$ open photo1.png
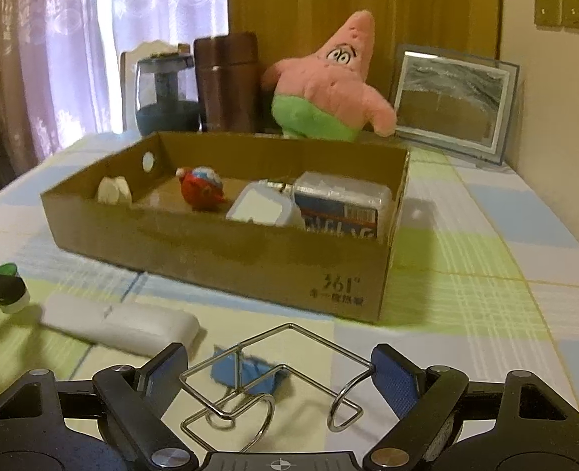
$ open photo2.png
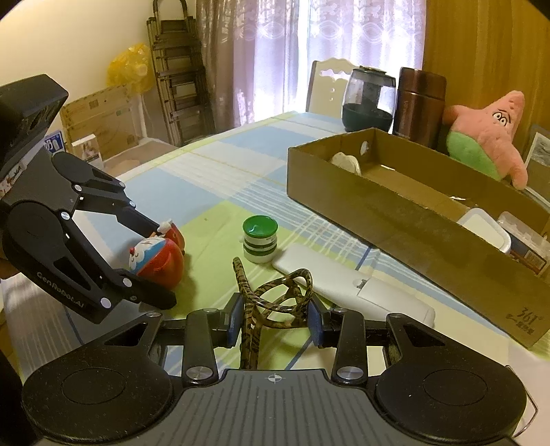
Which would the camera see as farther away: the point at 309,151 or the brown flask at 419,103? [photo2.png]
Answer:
The more distant is the brown flask at 419,103.
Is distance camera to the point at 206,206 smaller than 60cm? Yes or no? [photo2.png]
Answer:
Yes.
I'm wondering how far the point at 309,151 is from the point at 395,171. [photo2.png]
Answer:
approx 18.6cm
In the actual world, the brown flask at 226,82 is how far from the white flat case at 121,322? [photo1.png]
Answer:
I get 45.4cm.
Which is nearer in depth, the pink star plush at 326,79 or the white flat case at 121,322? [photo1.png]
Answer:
The white flat case is nearer the lens.
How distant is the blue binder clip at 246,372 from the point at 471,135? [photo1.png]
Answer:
Around 52.4cm.
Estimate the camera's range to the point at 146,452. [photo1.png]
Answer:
Estimated at 5.5cm.
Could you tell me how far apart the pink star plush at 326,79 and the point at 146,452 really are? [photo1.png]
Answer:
Approximately 55.0cm.
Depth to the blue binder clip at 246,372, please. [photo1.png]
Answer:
It's 19.9cm away.
